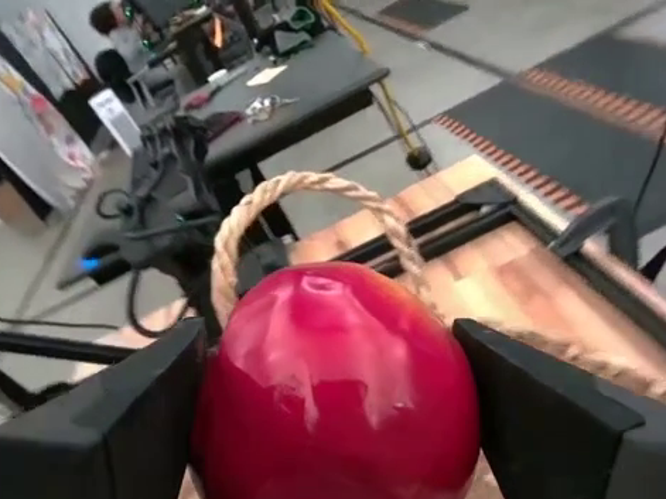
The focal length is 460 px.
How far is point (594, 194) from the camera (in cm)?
153.0
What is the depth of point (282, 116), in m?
0.79
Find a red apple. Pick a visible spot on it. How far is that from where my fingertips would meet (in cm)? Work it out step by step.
Where the fingertips would meet: pixel (335, 334), depth: about 10.9 cm
Red apple: pixel (331, 382), depth: about 7.9 cm
Forward = object depth - fingertip depth = 7.9 - 10.9 = -3.0 cm
Right of the fingertips: about -0.4 cm
Down from the fingertips: about 0.3 cm
Total distance = sqrt(forward^2 + right^2 + down^2) = sqrt((-3.0)^2 + (-0.4)^2 + 0.3^2) = 3.0 cm
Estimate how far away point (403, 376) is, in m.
0.08
